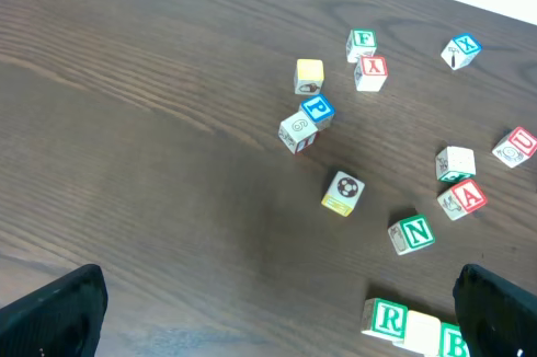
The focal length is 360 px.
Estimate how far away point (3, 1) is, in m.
0.461
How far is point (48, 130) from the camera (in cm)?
38.7
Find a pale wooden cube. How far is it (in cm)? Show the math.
Position in the image: (346, 187)
Edge pixels: (334, 210), (352, 177)
Size in pixels = √((352 - 334)² + (210 - 177)²) = 38 px
True size ≈ 3.8 cm
Distance = focal length × true size / size in pixels = 360 × 3.8 / 38 = 36.0 cm
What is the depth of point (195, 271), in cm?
33.8
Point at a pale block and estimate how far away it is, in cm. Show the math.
Position in the image: (298, 130)
Edge pixels: (282, 142), (312, 122)
Size in pixels = √((312 - 282)² + (142 - 122)²) = 36 px
True size ≈ 3.9 cm
Distance = focal length × true size / size in pixels = 360 × 3.9 / 36 = 39.0 cm
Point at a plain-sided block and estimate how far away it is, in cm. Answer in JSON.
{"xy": [454, 159], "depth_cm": 38.3}
